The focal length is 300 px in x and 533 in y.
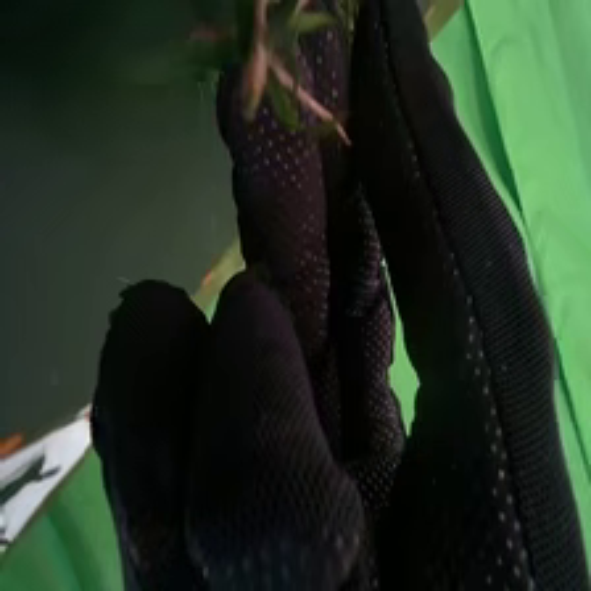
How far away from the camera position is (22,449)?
0.700ft

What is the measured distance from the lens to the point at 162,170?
0.157 meters

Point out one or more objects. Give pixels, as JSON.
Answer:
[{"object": "sprig", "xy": [280, 67]}]

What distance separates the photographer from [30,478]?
0.822ft

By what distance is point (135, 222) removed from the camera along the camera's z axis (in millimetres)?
166
